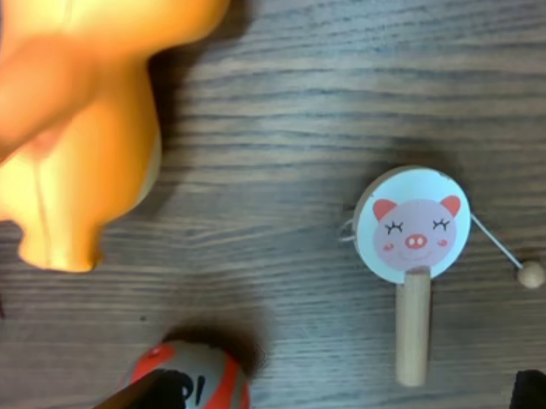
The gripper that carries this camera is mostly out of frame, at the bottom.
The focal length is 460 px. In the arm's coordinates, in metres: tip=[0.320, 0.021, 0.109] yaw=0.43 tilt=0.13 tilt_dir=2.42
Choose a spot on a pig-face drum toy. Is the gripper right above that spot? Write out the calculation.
Pig-face drum toy: pixel (414, 212)
Spot straight below the gripper: (352, 244)
Gap right in the picture ≈ 0.023 m
Gap up in the picture ≈ 0.015 m
Picture right, in the arm's axes = (cos(yaw), sin(yaw)) = (cos(0.43), sin(0.43)) = (0.909, 0.417)
Picture up, in the arm's axes = (-sin(yaw), cos(yaw)) = (-0.417, 0.909)
Move = gap right × picture right + gap up × picture up = 0.023 × (0.909, 0.417) + 0.015 × (-0.417, 0.909) = (0.015, 0.023) m
Target = tip + move = (0.320, 0.021) + (0.015, 0.023) = (0.335, 0.044) m
Length of the move = √(0.015² + 0.023²) = 0.027 m
Lined up (within 0.02 m)? 0.027 ≥ 0.02, so no
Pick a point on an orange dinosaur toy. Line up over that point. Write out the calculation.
Orange dinosaur toy: pixel (55, 133)
Spot straight below the gripper: (352, 244)
Gap right in the picture ≈ -0.092 m
Gap up in the picture ≈ 0.047 m
Picture right, in the arm's axes = (cos(yaw), sin(yaw)) = (cos(0.43), sin(0.43)) = (0.909, 0.417)
Picture up, in the arm's axes = (-sin(yaw), cos(yaw)) = (-0.417, 0.909)
Move = gap right × picture right + gap up × picture up = -0.092 × (0.909, 0.417) + 0.047 × (-0.417, 0.909) = (-0.103, 0.004) m
Target = tip + move = (0.320, 0.021) + (-0.103, 0.004) = (0.217, 0.025) m
Length of the move = √((-0.103)² + 0.004²) = 0.103 m
Lined up before the move (within 0.02 m)? 0.103 ≥ 0.02, so no
